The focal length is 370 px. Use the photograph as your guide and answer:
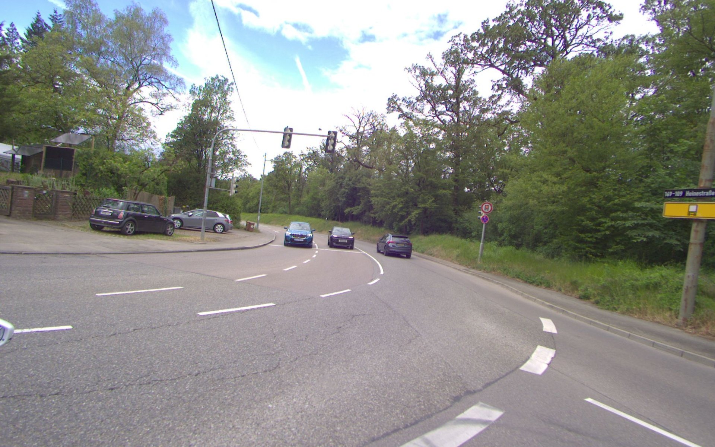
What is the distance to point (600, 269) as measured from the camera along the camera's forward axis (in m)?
12.5

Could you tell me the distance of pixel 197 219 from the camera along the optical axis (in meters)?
25.6

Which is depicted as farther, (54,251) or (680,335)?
(54,251)

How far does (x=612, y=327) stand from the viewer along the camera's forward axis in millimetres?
7993

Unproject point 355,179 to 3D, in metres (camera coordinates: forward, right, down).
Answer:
(59.02, -0.66, -8.28)

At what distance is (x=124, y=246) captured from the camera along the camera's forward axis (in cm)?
1221

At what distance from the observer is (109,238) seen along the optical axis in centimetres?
1309

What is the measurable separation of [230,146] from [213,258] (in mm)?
27024

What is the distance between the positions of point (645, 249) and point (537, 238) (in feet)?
26.2

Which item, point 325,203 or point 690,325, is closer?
point 690,325

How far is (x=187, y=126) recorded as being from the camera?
3407cm

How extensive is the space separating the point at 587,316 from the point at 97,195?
71.2 feet

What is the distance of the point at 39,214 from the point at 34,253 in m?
7.78

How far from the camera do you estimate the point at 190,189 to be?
36.3 m

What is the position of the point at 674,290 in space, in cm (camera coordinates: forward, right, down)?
(922, 793, 138)

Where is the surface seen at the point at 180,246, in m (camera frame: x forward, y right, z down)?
(14.46, -7.01, 0.49)

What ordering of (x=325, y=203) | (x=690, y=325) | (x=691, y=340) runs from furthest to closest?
(x=325, y=203), (x=690, y=325), (x=691, y=340)

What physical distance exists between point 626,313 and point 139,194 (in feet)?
69.2

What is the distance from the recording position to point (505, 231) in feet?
97.4

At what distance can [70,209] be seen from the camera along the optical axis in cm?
1602

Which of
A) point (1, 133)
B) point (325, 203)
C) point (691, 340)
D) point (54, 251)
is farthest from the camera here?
point (325, 203)

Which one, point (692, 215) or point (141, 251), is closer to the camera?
point (692, 215)

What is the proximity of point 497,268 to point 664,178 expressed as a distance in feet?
23.9
